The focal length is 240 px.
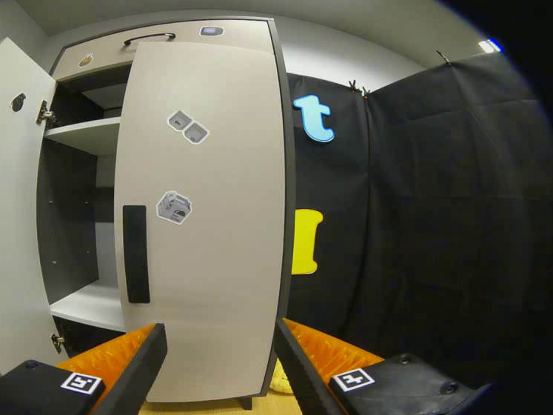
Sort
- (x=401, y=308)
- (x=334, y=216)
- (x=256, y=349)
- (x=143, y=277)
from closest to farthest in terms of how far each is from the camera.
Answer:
(x=143, y=277)
(x=256, y=349)
(x=401, y=308)
(x=334, y=216)

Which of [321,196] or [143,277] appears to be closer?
[143,277]

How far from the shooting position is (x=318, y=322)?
111.2 cm

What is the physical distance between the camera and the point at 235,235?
1.153ft

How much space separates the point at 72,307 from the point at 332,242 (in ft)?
3.506

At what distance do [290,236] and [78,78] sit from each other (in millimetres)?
581

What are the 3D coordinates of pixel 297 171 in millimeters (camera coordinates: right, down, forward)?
(104, -186, 1091)

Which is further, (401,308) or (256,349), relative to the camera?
(401,308)

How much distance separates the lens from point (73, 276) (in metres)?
0.423

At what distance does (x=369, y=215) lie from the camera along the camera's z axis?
118.7 cm

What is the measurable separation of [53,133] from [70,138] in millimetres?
50

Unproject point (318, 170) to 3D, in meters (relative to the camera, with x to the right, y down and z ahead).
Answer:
(0.208, -0.201, 1.124)

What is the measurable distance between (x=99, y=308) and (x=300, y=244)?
86.4 cm

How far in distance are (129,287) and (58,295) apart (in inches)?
12.64

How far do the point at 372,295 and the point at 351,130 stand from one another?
0.961 metres

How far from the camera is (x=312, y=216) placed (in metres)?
1.102

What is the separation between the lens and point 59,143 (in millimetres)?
357

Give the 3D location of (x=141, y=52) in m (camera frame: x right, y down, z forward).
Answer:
(-0.216, -0.329, 0.293)

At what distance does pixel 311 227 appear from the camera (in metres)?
1.099

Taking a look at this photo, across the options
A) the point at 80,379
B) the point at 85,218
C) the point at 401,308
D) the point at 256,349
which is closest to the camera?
the point at 80,379

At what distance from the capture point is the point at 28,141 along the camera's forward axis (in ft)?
0.793

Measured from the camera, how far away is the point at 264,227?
1.204 ft

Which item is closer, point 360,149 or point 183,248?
point 183,248
